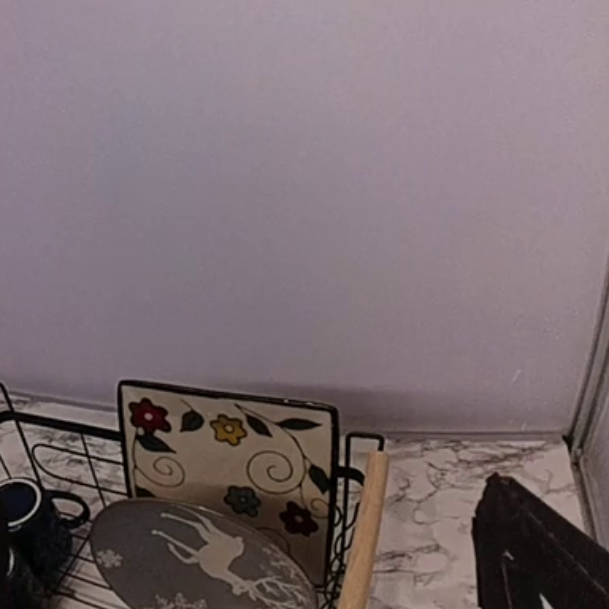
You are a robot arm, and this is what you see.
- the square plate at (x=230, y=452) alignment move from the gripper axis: 0.001m to the left; 0.293m down
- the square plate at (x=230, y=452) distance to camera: 0.484m
